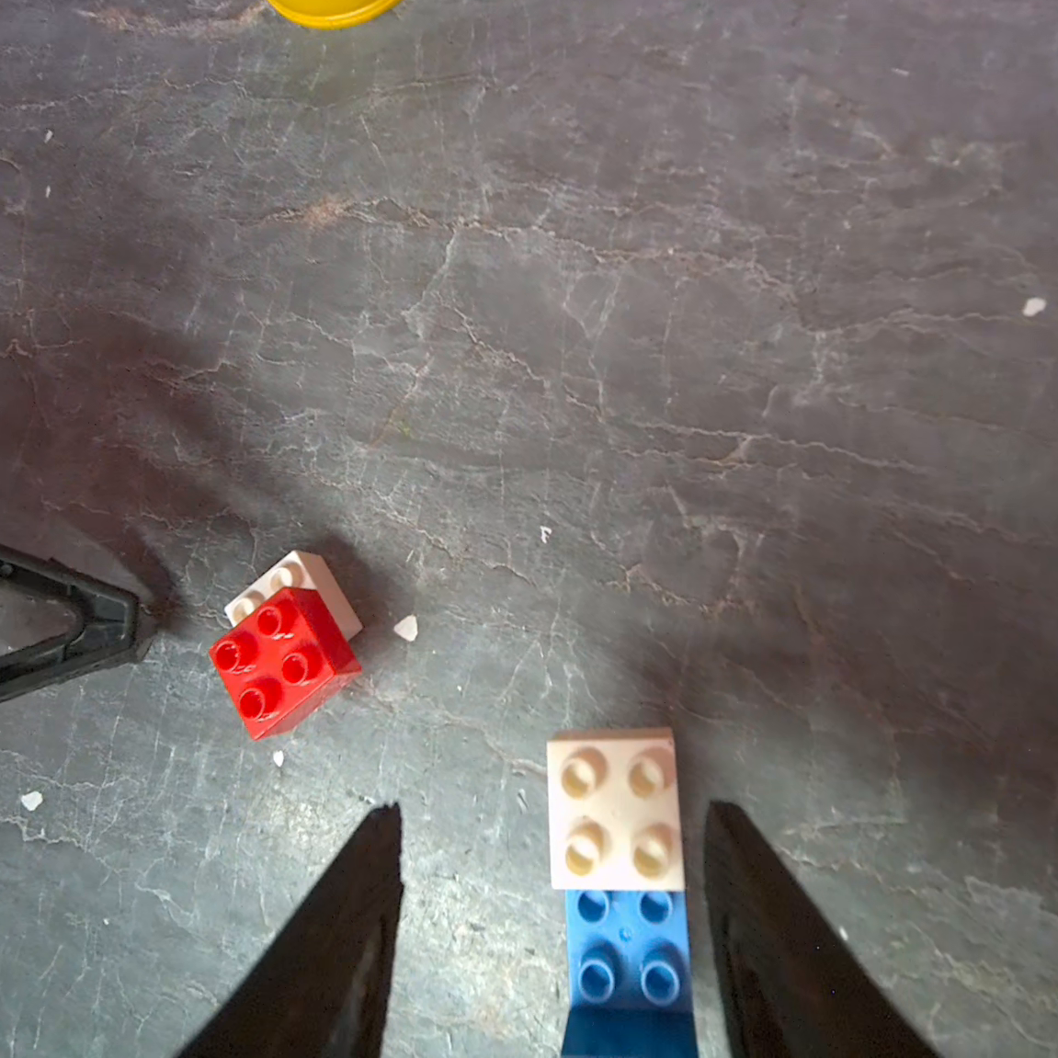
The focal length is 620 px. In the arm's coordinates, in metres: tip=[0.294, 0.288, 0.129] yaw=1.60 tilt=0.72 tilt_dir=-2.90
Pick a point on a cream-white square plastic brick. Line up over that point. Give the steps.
Cream-white square plastic brick: pixel (613, 768)
Going straight down, the gripper lands at: (589, 781)
Gap right in the image ≈ 0.006 m
Gap up in the image ≈ 0.003 m
Image right, in the arm's axes = (cos(yaw), sin(yaw)) = (cos(1.60), sin(1.60)) = (-0.029, 1.000)
Image up, in the arm's axes = (-sin(yaw), cos(yaw)) = (-1.000, -0.029)
Move = gap right × image right + gap up × image up = 0.006 × (-0.029, 1.000) + 0.003 × (-1.000, -0.029) = (-0.003, 0.006) m
New position = tip + move = (0.294, 0.288) + (-0.003, 0.006) = (0.291, 0.294) m
Length of the move = √((-0.003)² + 0.006²) = 0.007 m
Already lined up (within 0.02 m)? 0.007 < 0.02, so yes
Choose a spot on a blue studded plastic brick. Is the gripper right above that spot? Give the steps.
Blue studded plastic brick: pixel (625, 926)
Going straight down, the gripper lands at: (589, 781)
Gap right in the image ≈ 0.007 m
Gap up in the image ≈ -0.036 m
Image right, in the arm's axes = (cos(yaw), sin(yaw)) = (cos(1.60), sin(1.60)) = (-0.029, 1.000)
Image up, in the arm's axes = (-sin(yaw), cos(yaw)) = (-1.000, -0.029)
Move = gap right × image right + gap up × image up = 0.007 × (-0.029, 1.000) + (-0.036) × (-1.000, -0.029) = (0.036, 0.008) m
New position = tip + move = (0.294, 0.288) + (0.036, 0.008) = (0.330, 0.296) m
Length of the move = √(0.036² + 0.008²) = 0.037 m
Lined up (within 0.02 m)? 0.037 ≥ 0.02, so no
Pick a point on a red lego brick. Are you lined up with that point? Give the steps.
Red lego brick: pixel (282, 661)
Going straight down, the gripper lands at: (589, 781)
Gap right in the image ≈ -0.094 m
Gap up in the image ≈ 0.025 m
Image right, in the arm's axes = (cos(yaw), sin(yaw)) = (cos(1.60), sin(1.60)) = (-0.029, 1.000)
Image up, in the arm's axes = (-sin(yaw), cos(yaw)) = (-1.000, -0.029)
Move = gap right × image right + gap up × image up = -0.094 × (-0.029, 1.000) + 0.025 × (-1.000, -0.029) = (-0.022, -0.095) m
New position = tip + move = (0.294, 0.288) + (-0.022, -0.095) = (0.272, 0.193) m
Length of the move = √((-0.022)² + (-0.095)²) = 0.098 m
Lined up (within 0.02 m)? 0.098 ≥ 0.02, so no
